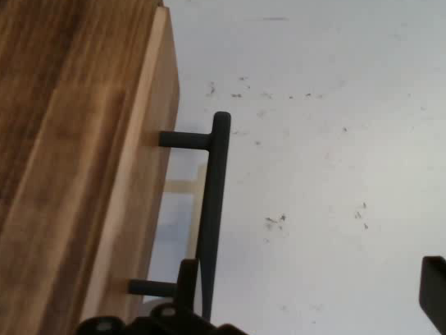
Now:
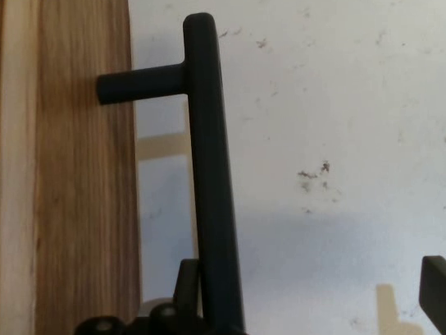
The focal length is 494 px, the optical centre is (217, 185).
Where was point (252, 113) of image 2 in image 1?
[242, 179]
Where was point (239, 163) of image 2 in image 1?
[228, 206]
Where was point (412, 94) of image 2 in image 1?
[341, 186]
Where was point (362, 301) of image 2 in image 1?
[289, 298]
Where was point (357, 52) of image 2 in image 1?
[312, 157]
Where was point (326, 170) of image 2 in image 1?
[283, 219]
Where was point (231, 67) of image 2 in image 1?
[234, 150]
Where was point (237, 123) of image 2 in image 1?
[231, 182]
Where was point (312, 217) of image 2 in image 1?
[268, 245]
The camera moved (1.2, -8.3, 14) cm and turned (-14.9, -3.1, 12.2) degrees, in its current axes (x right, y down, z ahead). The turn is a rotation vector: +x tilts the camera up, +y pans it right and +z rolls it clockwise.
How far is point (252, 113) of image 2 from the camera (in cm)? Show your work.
Match in image 1: (242, 179)
Lens distortion: small
Corrected for the turn = (242, 179) rotated by (14.9, 3.1, -12.2) degrees = (254, 39)
Parallax in y = 39 − 113 = -74 px
Pixels from centre = 39 − 185 = -146 px
Depth = (focal length × move down − pixels from centre × move ahead) ÷ parallax = (494 × (-8.3) − (-146) × 14) ÷ (-74) = (-4100.2 − (-2044)) ÷ (-74) = -2056.2 ÷ (-74) = 27.8 cm
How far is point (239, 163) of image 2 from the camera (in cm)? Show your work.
Match in image 1: (228, 206)
Lens distortion: small
Corrected for the turn = (228, 206) rotated by (14.9, 3.1, -12.2) degrees = (246, 71)
Parallax in y = 71 − 163 = -92 px
Pixels from centre = 71 − 185 = -114 px
Depth = (focal length × move down − pixels from centre × move ahead) ÷ parallax = (494 × (-8.3) − (-114) × 14) ÷ (-92) = (-4100.2 − (-1596)) ÷ (-92) = -2504.2 ÷ (-92) = 27.2 cm
